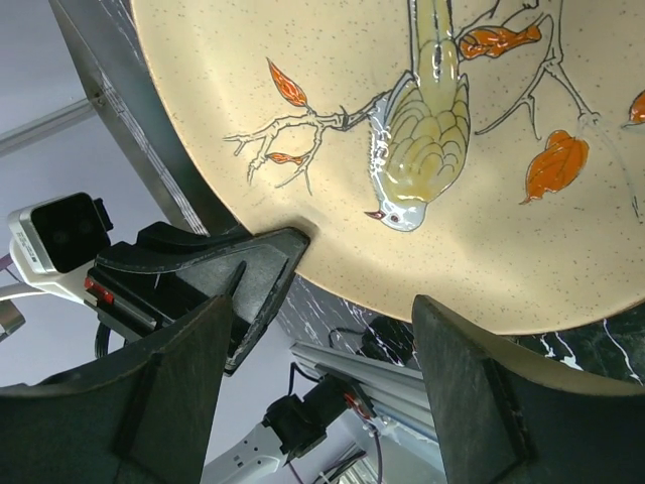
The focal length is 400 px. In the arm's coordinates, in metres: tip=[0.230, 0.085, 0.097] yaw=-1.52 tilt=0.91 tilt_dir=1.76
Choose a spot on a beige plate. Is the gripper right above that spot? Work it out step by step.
Beige plate: at (465, 249)
Going straight down, the gripper lands at: (409, 235)
Offset right in the image ≈ 0.019 m
Offset up in the image ≈ 0.001 m
Image right, in the arm's axes = (cos(yaw), sin(yaw)) = (cos(-1.52), sin(-1.52)) = (0.051, -0.999)
Image up, in the arm's axes = (-sin(yaw), cos(yaw)) = (0.999, 0.051)
Move = offset right × image right + offset up × image up = 0.019 × (0.051, -0.999) + 0.001 × (0.999, 0.051) = (0.002, -0.019) m
New position = tip + move = (0.230, 0.085) + (0.002, -0.019) = (0.232, 0.066) m
Distance to move = √(0.002² + (-0.019)²) = 0.019 m
Lined up (within 0.02 m)? 0.019 < 0.02, so yes
